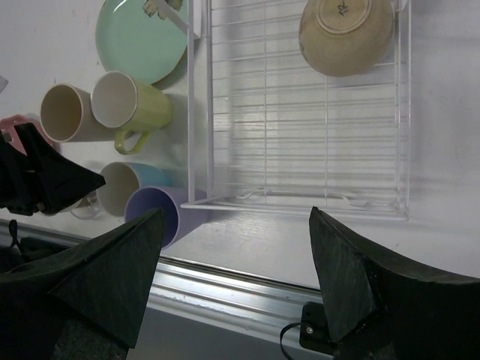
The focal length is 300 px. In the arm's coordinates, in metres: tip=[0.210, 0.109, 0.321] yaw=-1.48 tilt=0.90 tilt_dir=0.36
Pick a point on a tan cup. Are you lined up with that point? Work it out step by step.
Tan cup: at (343, 34)
Spot straight below the gripper: (312, 187)
Error right in the image ≈ 0.047 m
Error up in the image ≈ 0.175 m
Image right, in the arm's axes = (cos(yaw), sin(yaw)) = (cos(-1.48), sin(-1.48)) = (0.091, -0.996)
Image up, in the arm's axes = (-sin(yaw), cos(yaw)) = (0.996, 0.091)
Move = error right × image right + error up × image up = 0.047 × (0.091, -0.996) + 0.175 × (0.996, 0.091) = (0.179, -0.031) m
Target = tip + move = (0.210, 0.109) + (0.179, -0.031) = (0.389, 0.078) m
Length of the move = √(0.179² + (-0.031)²) = 0.182 m
Lined up (within 0.02 m)? 0.182 ≥ 0.02, so no
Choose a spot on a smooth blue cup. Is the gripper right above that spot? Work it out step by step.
Smooth blue cup: at (125, 178)
Spot straight below the gripper: (312, 187)
Error right in the image ≈ -0.288 m
Error up in the image ≈ 0.014 m
Image right, in the arm's axes = (cos(yaw), sin(yaw)) = (cos(-1.48), sin(-1.48)) = (0.091, -0.996)
Image up, in the arm's axes = (-sin(yaw), cos(yaw)) = (0.996, 0.091)
Move = error right × image right + error up × image up = -0.288 × (0.091, -0.996) + 0.014 × (0.996, 0.091) = (-0.012, 0.288) m
Target = tip + move = (0.210, 0.109) + (-0.012, 0.288) = (0.198, 0.397) m
Length of the move = √((-0.012)² + 0.288²) = 0.288 m
Lined up (within 0.02 m)? 0.288 ≥ 0.02, so no
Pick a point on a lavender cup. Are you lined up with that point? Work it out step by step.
Lavender cup: at (182, 221)
Spot straight below the gripper: (312, 187)
Error right in the image ≈ -0.149 m
Error up in the image ≈ -0.041 m
Image right, in the arm's axes = (cos(yaw), sin(yaw)) = (cos(-1.48), sin(-1.48)) = (0.091, -0.996)
Image up, in the arm's axes = (-sin(yaw), cos(yaw)) = (0.996, 0.091)
Move = error right × image right + error up × image up = -0.149 × (0.091, -0.996) + (-0.041) × (0.996, 0.091) = (-0.054, 0.145) m
Target = tip + move = (0.210, 0.109) + (-0.054, 0.145) = (0.156, 0.254) m
Length of the move = √((-0.054)² + 0.145²) = 0.155 m
Lined up (within 0.02 m)? 0.155 ≥ 0.02, so no
